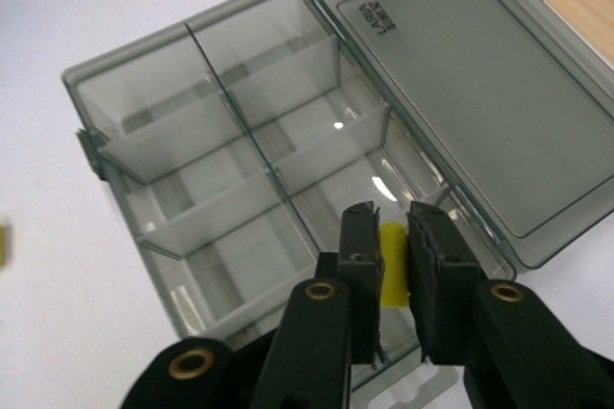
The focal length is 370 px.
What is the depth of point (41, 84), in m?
0.23
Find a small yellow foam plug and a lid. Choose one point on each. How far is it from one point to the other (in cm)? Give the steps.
Small yellow foam plug: pixel (393, 236), depth ≈ 9.0 cm
Lid: pixel (550, 135), depth ≈ 21.0 cm
Offset across the image ≈ 11.2 cm
Depth offset = 21.0 - 9.0 = 12.0 cm
Distance = √(offset across the image² + depth offset²) = √(11.2² + 12.0²) = 16.4 cm
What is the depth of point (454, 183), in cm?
16.6
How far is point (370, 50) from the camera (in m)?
0.22
